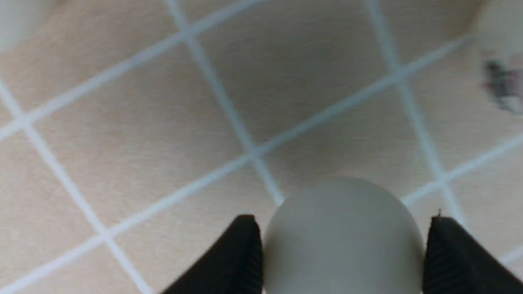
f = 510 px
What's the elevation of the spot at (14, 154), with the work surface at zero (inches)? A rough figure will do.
0in
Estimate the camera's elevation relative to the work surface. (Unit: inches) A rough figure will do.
6in
